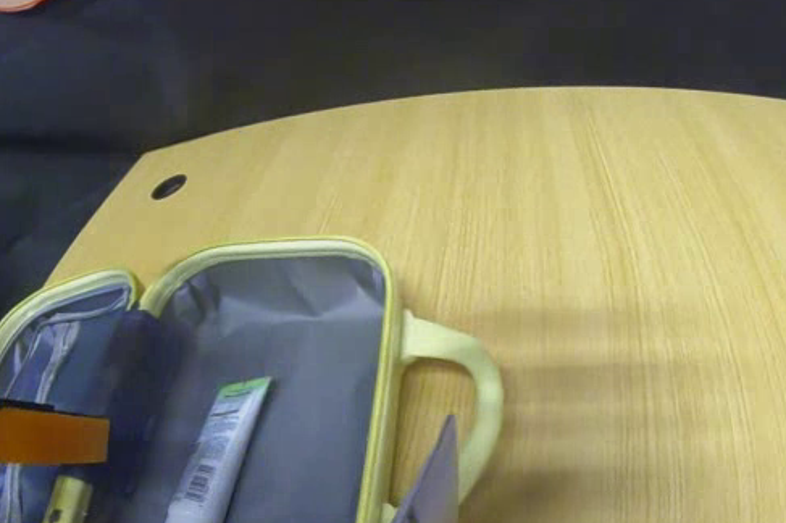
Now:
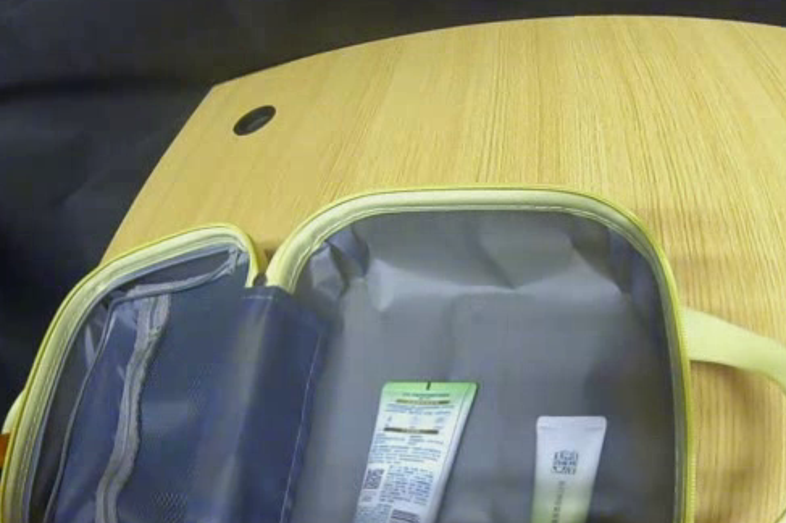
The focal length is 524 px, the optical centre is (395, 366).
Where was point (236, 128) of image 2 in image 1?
[154, 193]
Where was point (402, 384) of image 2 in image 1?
[229, 386]
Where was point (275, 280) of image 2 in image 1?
[145, 306]
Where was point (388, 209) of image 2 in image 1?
[233, 256]
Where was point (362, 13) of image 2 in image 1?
[260, 97]
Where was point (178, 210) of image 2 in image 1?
[98, 258]
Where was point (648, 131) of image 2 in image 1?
[457, 193]
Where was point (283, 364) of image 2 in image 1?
[141, 364]
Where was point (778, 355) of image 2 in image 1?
[470, 347]
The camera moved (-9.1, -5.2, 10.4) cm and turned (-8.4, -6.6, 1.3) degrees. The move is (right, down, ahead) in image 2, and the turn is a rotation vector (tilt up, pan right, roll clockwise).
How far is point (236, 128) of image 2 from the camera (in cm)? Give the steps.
In image 1: (154, 193)
Lens distortion: too large to triangulate
Depth ≈ 55.4 cm
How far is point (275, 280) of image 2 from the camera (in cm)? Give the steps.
In image 1: (145, 306)
Lens distortion: too large to triangulate
Depth ≈ 29.8 cm
